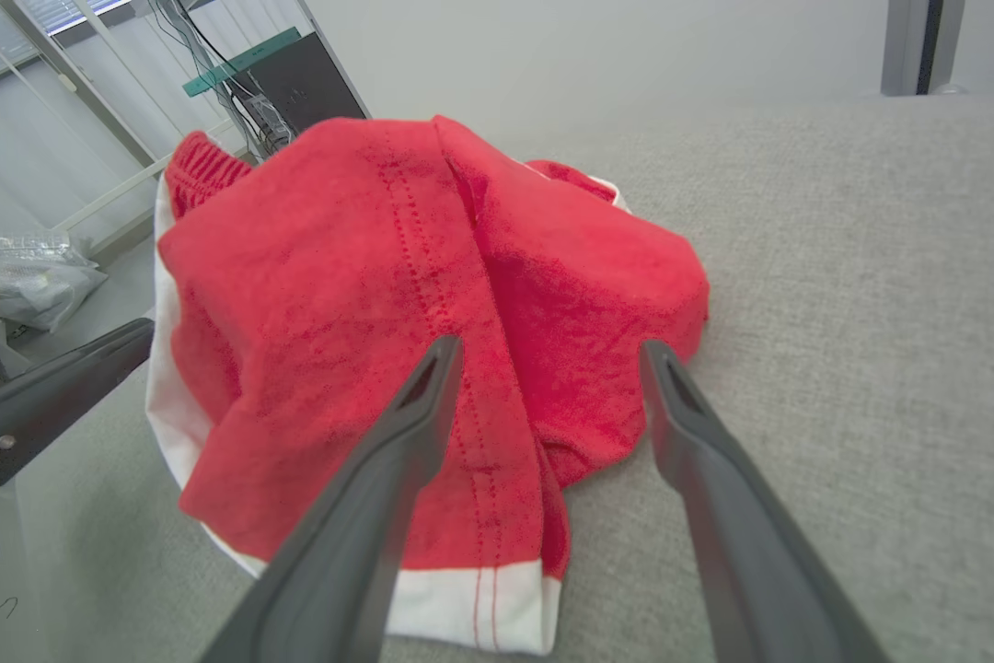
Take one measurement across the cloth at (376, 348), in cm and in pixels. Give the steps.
Physical size ≈ 13.8 cm
Endpoints: (159, 243), (612, 463)
Apparent size = √((612 − 159)² + (463 − 243)²) = 504 px
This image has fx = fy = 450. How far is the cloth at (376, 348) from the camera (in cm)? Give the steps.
Depth = focal length × physical size / apparent size = 450 × 13.8 / 504 = 12.3 cm
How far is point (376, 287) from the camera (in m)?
0.117
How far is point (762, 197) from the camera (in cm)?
21.0
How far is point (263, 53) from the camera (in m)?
1.555
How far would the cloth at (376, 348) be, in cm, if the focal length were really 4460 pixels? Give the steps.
Depth = focal length × physical size / apparent size = 4460 × 13.8 / 504 = 122.1 cm
